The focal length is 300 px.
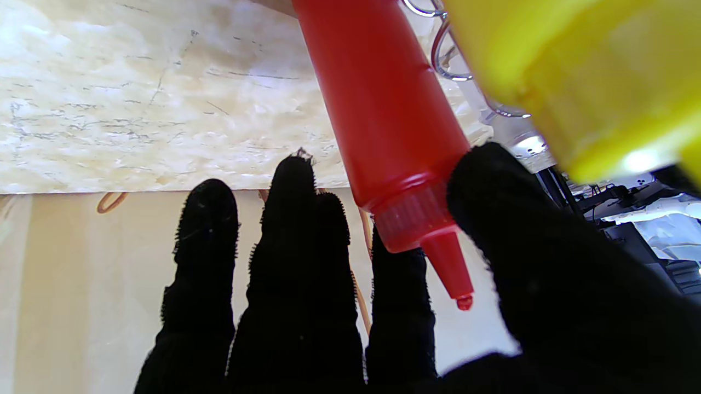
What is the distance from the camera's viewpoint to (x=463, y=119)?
0.358 m

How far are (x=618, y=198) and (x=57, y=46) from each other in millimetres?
1544

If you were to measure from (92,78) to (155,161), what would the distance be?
0.338 feet

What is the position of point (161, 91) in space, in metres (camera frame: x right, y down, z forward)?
(-0.110, -0.065, 0.186)

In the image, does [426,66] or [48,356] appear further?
[48,356]

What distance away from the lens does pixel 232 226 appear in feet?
0.310

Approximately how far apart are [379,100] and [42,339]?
28.4 centimetres

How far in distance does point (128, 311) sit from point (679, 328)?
0.314 metres

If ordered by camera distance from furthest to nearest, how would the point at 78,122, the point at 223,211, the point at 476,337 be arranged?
the point at 476,337
the point at 78,122
the point at 223,211

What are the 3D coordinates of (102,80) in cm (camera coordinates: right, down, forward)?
(-13.2, -6.5, 16.7)

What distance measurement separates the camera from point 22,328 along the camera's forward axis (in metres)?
0.206

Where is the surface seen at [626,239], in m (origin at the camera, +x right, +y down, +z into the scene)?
(0.993, 0.150, 1.012)

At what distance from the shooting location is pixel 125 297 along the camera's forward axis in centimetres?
25.1

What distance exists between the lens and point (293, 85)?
0.215m

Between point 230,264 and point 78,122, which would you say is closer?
point 230,264

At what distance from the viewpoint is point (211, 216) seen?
3.57 inches

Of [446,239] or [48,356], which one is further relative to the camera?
[48,356]

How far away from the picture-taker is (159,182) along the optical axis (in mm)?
295

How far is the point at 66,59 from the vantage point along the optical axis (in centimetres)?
14.8

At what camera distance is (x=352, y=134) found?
0.349 feet

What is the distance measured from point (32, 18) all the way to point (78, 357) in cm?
22.2

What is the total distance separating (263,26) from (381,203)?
0.126 meters

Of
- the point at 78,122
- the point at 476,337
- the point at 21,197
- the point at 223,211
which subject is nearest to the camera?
the point at 223,211
